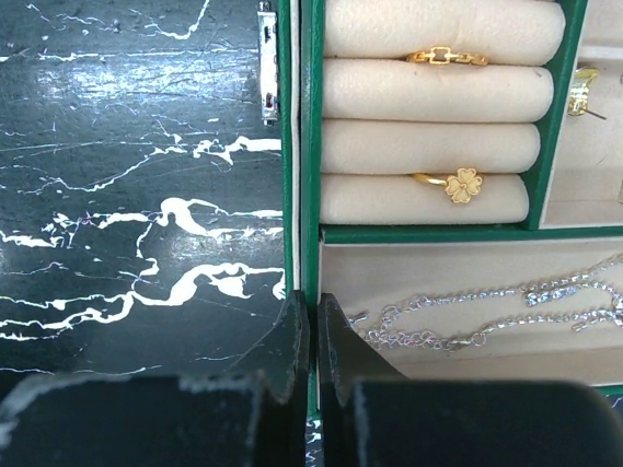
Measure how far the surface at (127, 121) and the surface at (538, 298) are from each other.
Around 18.8cm
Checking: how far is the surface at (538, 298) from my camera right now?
Around 15.4cm
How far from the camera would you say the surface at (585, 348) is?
Around 16.6cm
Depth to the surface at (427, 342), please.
Around 15.8cm
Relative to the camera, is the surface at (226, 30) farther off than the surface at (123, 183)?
No
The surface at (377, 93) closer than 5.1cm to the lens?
No
